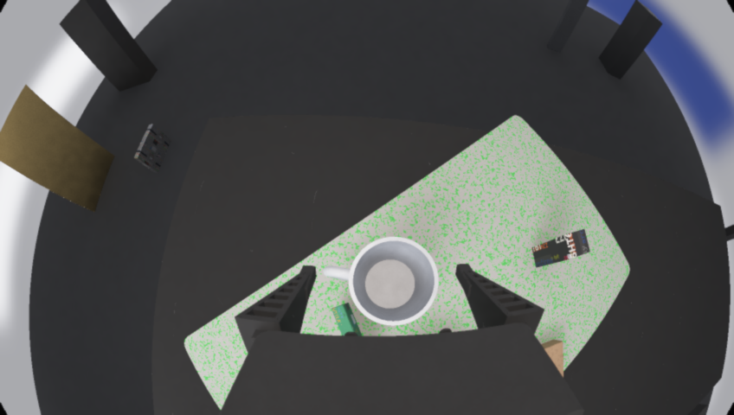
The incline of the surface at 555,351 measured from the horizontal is 0 deg.
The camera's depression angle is 71 deg.
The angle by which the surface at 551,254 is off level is 90 deg.
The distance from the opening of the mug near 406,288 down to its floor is 2.9 inches.
